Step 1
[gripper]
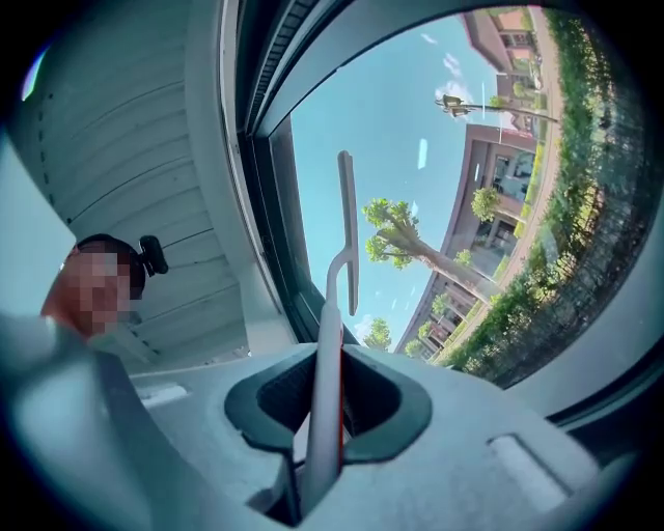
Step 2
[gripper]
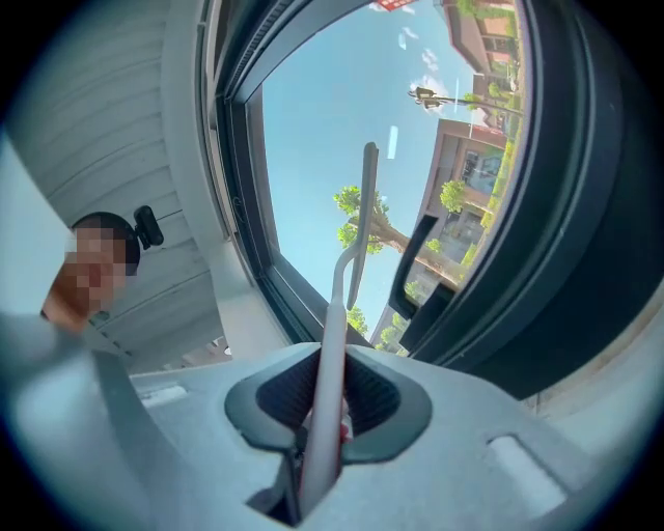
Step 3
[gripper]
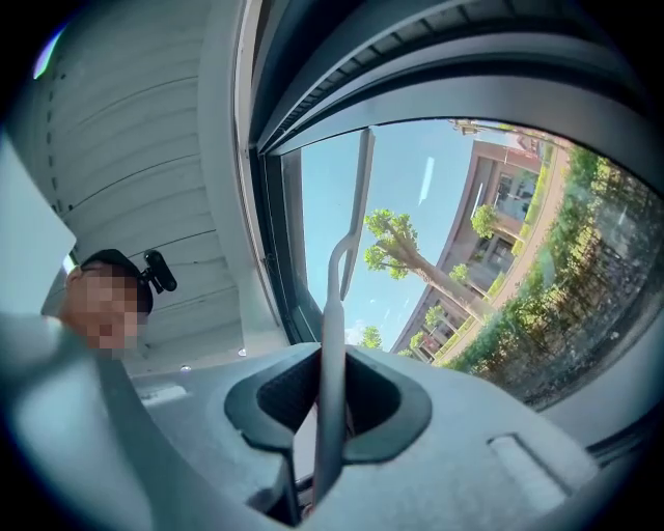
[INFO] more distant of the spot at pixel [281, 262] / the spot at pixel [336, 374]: spot at pixel [281, 262]
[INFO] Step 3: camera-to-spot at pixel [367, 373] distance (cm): 7.4
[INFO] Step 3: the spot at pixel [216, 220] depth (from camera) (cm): 110.0
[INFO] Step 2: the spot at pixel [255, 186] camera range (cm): 53.8
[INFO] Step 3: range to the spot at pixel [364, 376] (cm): 7.5
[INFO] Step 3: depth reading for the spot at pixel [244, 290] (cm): 104.5
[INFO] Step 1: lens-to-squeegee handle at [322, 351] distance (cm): 9.6
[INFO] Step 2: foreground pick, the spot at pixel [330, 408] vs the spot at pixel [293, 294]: spot at pixel [330, 408]
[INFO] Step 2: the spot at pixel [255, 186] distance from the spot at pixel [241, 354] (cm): 65.4
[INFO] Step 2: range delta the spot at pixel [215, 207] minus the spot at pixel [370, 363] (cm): 90.7
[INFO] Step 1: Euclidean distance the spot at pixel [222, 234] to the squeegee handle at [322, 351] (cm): 148.2
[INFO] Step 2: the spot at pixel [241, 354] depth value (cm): 49.8
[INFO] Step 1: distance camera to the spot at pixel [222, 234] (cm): 117.9
